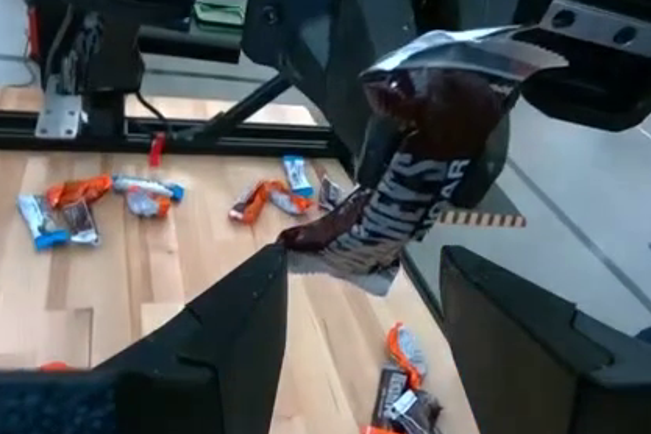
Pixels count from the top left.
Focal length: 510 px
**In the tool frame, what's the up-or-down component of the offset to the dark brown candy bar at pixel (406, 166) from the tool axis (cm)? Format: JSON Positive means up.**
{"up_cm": 3.1}

